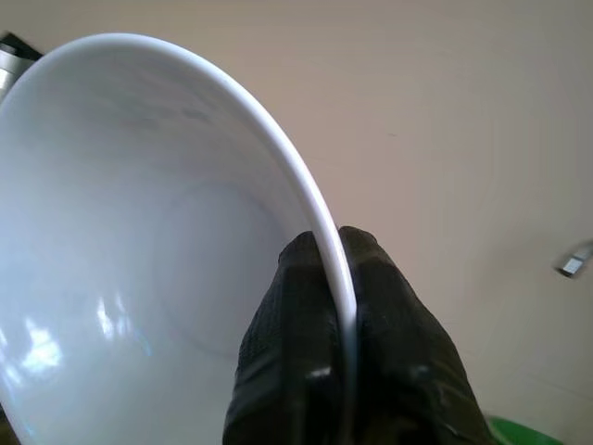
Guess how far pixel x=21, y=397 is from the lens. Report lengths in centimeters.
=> Approximately 13.6 cm
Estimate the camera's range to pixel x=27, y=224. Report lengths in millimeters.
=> Approximately 134 mm
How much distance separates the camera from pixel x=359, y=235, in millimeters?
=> Approximately 78 mm
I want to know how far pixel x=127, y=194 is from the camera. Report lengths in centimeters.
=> Approximately 13.5 cm
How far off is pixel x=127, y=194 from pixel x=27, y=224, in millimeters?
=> Approximately 38 mm
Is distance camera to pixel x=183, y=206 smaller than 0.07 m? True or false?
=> False
